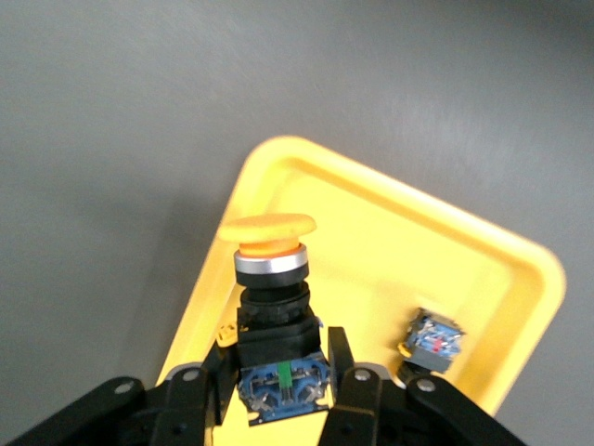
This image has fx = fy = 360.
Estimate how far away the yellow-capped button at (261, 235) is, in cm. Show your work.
True size ≈ 3.1 cm
Endpoints: (218, 235), (300, 235)
Apparent size = 300 - 218 = 82 px
Distance = focal length · true size / apparent size = 360 · 3.1 / 82 = 13.6 cm
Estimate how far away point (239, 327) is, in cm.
14.0
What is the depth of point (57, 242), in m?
0.324
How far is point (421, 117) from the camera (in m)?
0.288
